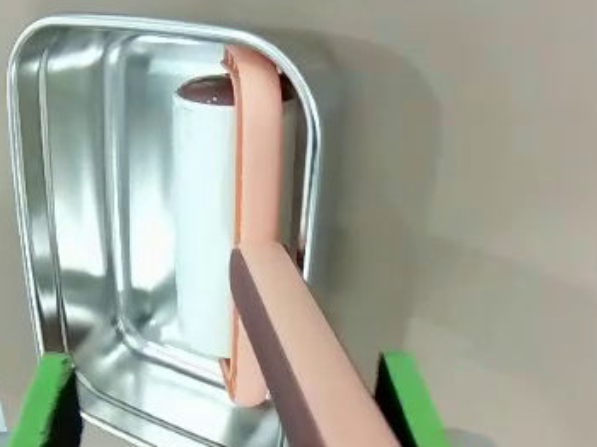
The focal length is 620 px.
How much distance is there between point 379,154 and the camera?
9.12 inches

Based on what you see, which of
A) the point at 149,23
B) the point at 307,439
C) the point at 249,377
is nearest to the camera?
the point at 307,439

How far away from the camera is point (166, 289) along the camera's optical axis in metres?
0.297

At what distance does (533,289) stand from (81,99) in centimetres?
20.4

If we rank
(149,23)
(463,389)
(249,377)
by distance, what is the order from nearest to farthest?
1. (149,23)
2. (249,377)
3. (463,389)

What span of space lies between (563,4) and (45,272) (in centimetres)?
23.5

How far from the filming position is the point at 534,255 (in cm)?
22.1

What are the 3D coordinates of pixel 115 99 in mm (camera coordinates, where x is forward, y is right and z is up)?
(264, -82, 56)

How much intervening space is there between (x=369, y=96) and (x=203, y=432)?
6.45 inches

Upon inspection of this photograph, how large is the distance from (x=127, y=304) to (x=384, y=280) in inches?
5.44

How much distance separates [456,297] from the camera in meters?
0.240

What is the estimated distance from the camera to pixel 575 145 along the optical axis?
20.1cm

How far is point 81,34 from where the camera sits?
0.227 m

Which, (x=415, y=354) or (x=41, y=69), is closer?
(x=41, y=69)

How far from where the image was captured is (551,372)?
0.234 metres

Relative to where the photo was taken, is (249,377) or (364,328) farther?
(364,328)

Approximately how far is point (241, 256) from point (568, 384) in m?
0.148

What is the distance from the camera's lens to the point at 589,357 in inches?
8.85

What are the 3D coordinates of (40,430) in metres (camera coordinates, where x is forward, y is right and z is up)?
(0.109, -0.050, -0.041)

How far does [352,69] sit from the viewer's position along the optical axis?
0.225 meters

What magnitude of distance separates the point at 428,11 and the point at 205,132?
0.292ft

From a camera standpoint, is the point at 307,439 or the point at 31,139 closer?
the point at 307,439

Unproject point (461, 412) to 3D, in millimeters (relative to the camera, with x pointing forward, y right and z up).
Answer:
(257, 72, -82)
